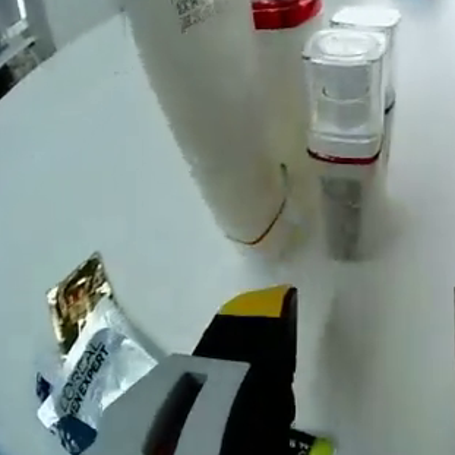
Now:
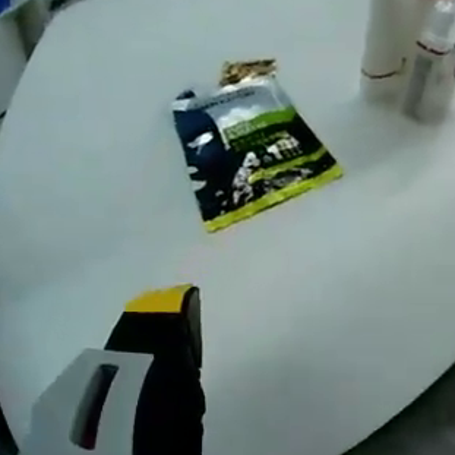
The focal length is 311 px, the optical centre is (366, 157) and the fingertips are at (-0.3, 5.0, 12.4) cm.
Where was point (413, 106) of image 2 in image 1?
[346, 249]
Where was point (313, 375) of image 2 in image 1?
out of view
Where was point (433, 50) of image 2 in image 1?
[352, 159]
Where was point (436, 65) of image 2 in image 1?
[368, 182]
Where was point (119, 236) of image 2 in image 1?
out of view
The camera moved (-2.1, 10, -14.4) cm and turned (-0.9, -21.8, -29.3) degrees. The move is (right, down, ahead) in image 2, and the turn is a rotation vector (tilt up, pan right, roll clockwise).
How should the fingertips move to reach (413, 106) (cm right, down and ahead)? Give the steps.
Same point in image 1: (346, 249)
Lens distortion: small
Without the rotation = (346, 249) rotated by (0.9, 21.8, 29.3) degrees = (419, 254)
Parallax in y = 254 - 106 = 148 px
Pixels from centre = 254 - 157 = 97 px
Depth = (focal length * move down - pixels from centre * move ahead) / parallax = (311 * 10 - 97 * (-14.4)) / 148 = (3110 - (-1396.8)) / 148 = 4506.8 / 148 = 30.5 cm
Right of the camera = (x - centre x) * depth / focal length = (413 - 366) * 30.5 / 311 = 4.6 cm
Down from the camera = (y - centre y) * depth / focal length = (106 - 157) * 30.5 / 311 = -5.0 cm
From the fingertips = (right, down, depth) - fingertips = (4.6, -5.0, 30.5) - (-0.3, 5.0, 12.4) = (4.9, -10.0, 18.1) cm
Between the fingers? no
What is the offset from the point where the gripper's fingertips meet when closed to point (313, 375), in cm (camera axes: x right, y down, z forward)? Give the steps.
Same point in image 1: out of view, so can't triangulate
Estimated depth ~ 14.6 cm
Right of the camera ~ -3.1 cm
Down from the camera ~ 12.7 cm
From the fingertips = (right, down, depth) - fingertips = (-3.1, 12.7, 14.6) - (-0.3, 5.0, 12.4) = (-2.8, 7.7, 2.2) cm
Between the fingers? no
